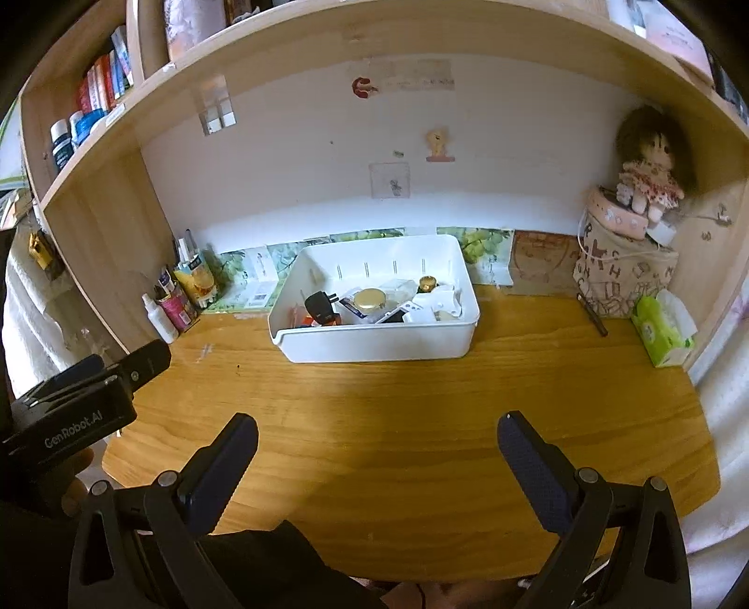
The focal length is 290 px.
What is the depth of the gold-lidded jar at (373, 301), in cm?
49.8
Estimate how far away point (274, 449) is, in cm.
36.6
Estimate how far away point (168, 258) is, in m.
0.57
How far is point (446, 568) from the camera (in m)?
0.23
